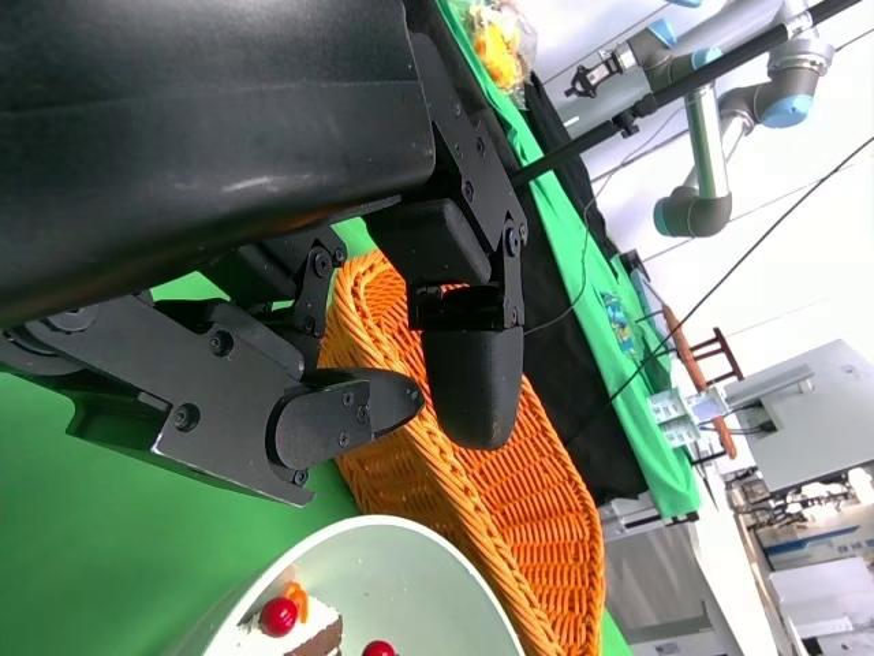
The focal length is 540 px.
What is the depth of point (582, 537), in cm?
45.0
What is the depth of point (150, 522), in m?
0.238
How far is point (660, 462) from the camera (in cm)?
101.5
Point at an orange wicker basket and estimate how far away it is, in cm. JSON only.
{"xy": [514, 506], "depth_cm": 46.8}
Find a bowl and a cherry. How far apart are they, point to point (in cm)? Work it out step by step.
Bowl: at (402, 586), depth ≈ 26.2 cm
Cherry: at (280, 611), depth ≈ 24.0 cm
Gap across the image ≈ 5.3 cm
Depth gap = 26.2 - 24.0 = 2.2 cm
Straight-line distance = √(gap across the image² + depth gap²) = √(5.3² + 2.2²) = 5.7 cm
